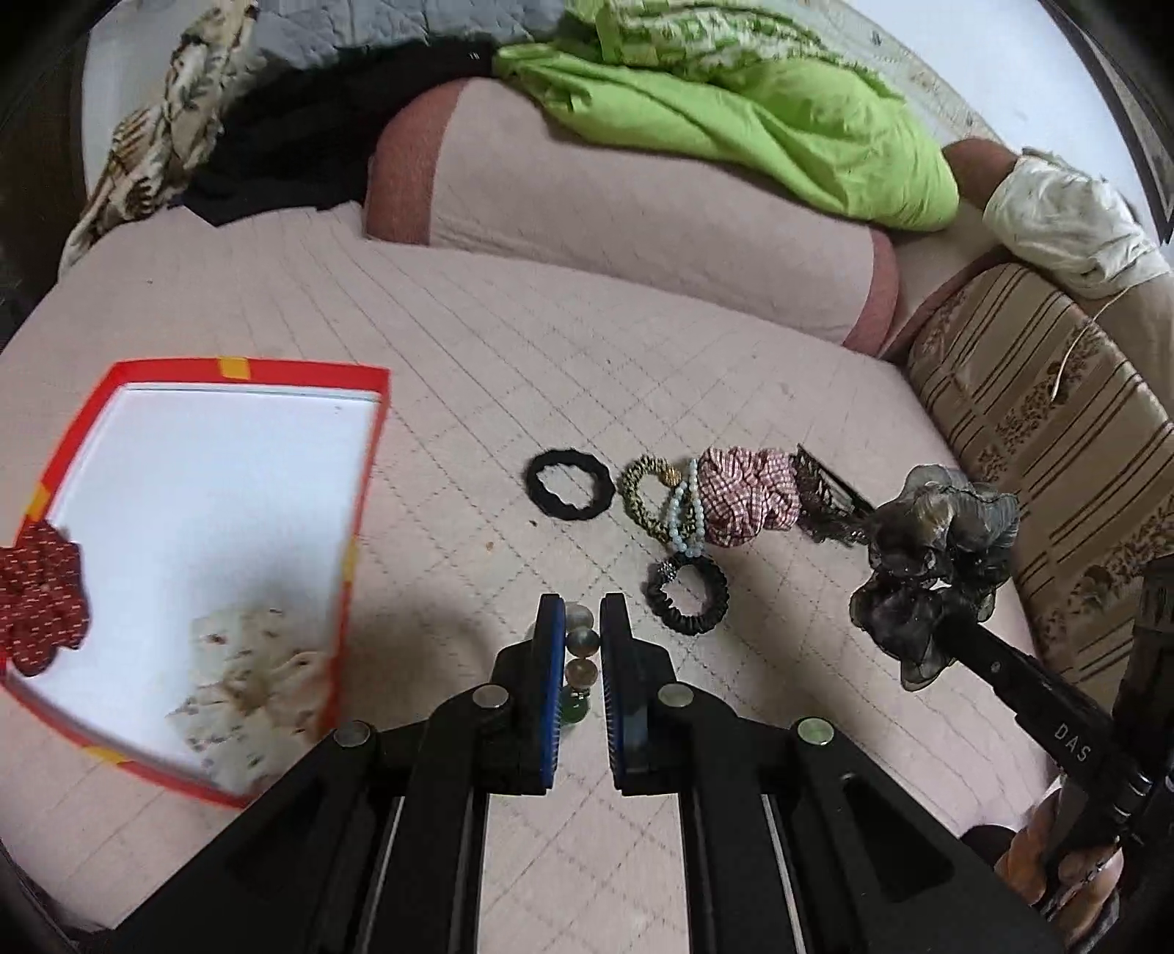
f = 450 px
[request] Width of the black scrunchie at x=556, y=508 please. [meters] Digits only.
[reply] 0.058
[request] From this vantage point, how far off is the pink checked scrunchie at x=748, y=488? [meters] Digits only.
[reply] 0.295
